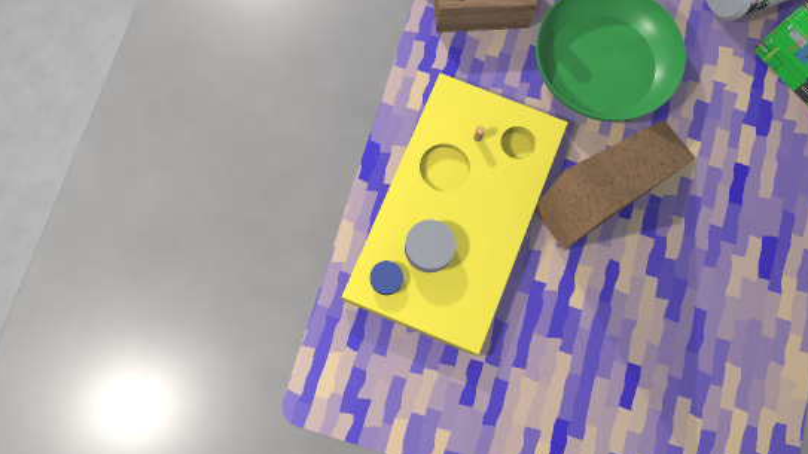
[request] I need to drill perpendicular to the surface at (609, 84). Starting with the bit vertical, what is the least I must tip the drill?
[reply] about 0°
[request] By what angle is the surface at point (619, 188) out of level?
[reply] about 33°
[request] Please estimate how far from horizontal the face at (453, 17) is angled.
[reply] about 90°
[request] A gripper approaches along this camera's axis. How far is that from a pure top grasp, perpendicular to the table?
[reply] about 15°
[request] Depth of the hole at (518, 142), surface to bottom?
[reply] about 1.2 cm
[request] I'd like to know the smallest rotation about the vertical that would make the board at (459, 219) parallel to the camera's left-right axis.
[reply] about 68°
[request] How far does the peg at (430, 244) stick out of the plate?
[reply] about 1.5 cm
